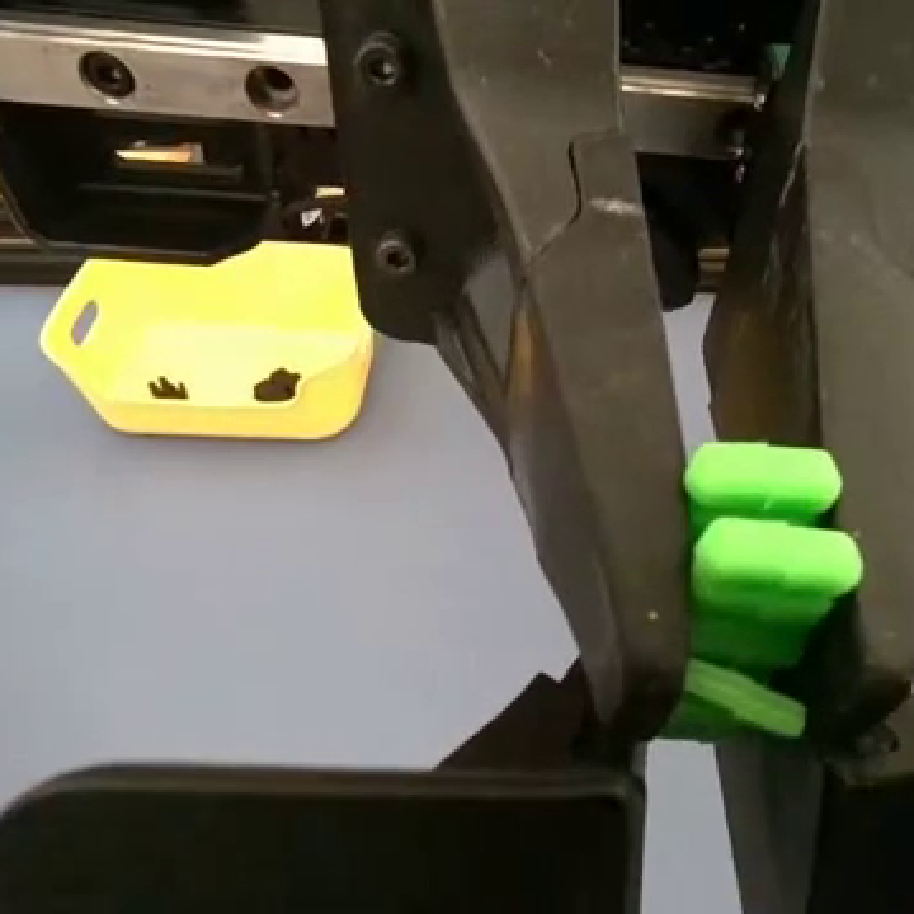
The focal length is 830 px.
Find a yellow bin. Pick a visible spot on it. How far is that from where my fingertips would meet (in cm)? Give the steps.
Where the fingertips would meet: pixel (644, 610), depth: about 11.0 cm
Yellow bin: pixel (224, 346), depth: about 47.2 cm
Forward = object depth - fingertip depth = 47.2 - 11.0 = 36.2 cm
Right of the fingertips: about -20.8 cm
Down from the fingertips: about -8.8 cm
Straight-line distance = sqrt(forward^2 + right^2 + down^2) = sqrt(36.2^2 + (-20.8)^2 + (-8.8)^2) = 42.7 cm
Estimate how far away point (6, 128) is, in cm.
10.5
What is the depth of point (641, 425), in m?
0.064
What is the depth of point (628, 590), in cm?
6.0
